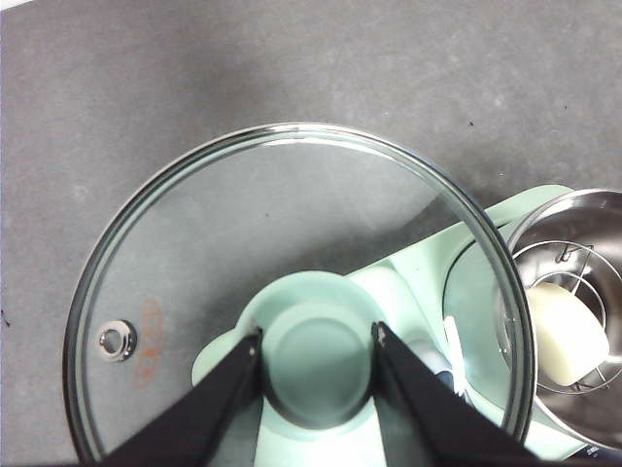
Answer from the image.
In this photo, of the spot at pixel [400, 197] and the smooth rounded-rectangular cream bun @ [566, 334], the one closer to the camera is the smooth rounded-rectangular cream bun @ [566, 334].
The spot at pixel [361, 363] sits 0.11 m from the camera.
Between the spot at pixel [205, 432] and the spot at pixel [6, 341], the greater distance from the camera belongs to the spot at pixel [6, 341].
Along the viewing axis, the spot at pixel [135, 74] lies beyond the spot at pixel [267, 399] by 0.31 m.
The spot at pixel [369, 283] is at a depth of 0.31 m.
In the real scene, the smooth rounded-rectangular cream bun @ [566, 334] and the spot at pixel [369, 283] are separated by 0.13 m, point to point.
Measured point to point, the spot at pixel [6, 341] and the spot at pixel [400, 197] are 0.36 m apart.
